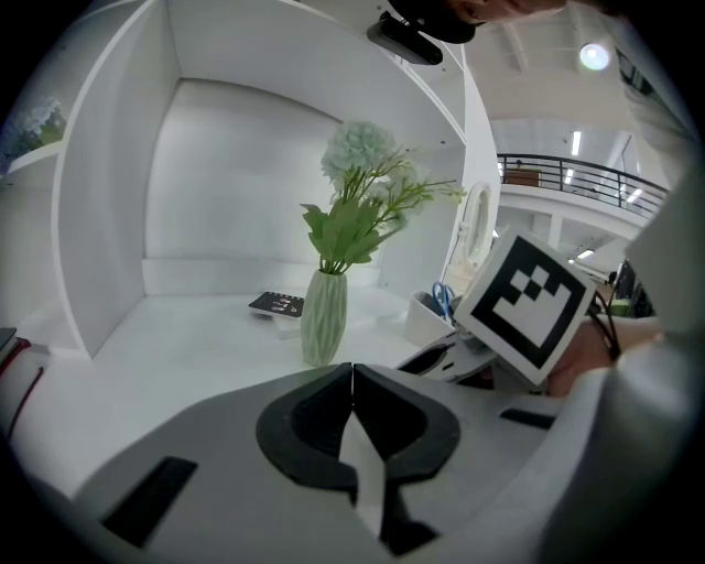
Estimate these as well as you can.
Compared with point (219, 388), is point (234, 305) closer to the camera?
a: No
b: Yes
a
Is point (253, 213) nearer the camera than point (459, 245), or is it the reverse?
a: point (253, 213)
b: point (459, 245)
a
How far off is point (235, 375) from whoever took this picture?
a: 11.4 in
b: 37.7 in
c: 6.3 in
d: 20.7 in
c
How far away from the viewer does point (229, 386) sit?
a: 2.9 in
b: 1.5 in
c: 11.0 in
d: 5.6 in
d
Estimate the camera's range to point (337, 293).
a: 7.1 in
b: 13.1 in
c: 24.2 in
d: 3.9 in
a
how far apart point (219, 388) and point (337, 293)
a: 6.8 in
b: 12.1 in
a
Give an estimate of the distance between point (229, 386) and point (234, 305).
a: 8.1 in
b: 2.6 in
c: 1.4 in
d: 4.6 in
a
